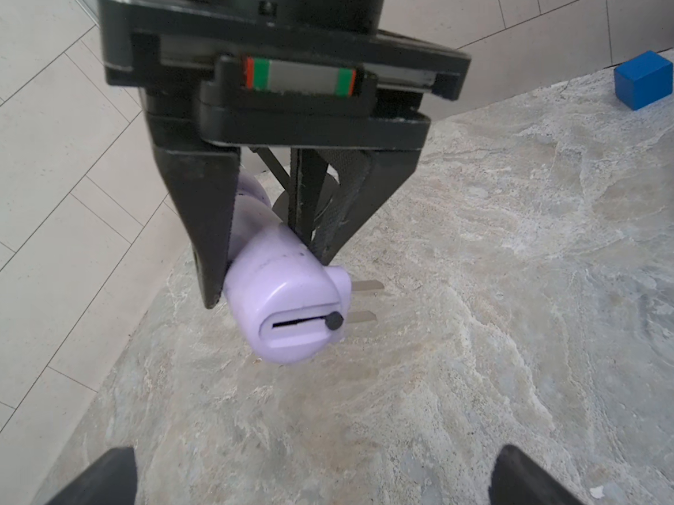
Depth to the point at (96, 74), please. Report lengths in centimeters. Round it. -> 60 cm.
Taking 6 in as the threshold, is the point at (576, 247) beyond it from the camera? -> Yep.
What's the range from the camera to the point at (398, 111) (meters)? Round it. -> 0.12 m.
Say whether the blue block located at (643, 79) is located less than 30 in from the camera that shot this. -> Yep.
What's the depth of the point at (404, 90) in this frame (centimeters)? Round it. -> 12 cm.
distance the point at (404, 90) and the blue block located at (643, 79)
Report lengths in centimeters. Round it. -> 34 cm.
